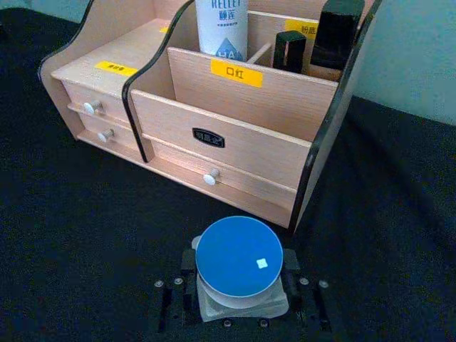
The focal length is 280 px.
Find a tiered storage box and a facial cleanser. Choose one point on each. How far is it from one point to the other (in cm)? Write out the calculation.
Tiered storage box: at (279, 111), depth ≈ 24.5 cm
Facial cleanser: at (221, 28), depth ≈ 23.0 cm
Difference in the image plane ≈ 8.3 cm
Depth difference = 24.5 - 23.0 = 1.5 cm
Total distance = √(difference in the image plane² + depth difference²) = √(8.3² + 1.5²) = 8.4 cm
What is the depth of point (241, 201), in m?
0.258
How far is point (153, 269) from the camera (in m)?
0.226
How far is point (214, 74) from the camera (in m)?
0.253
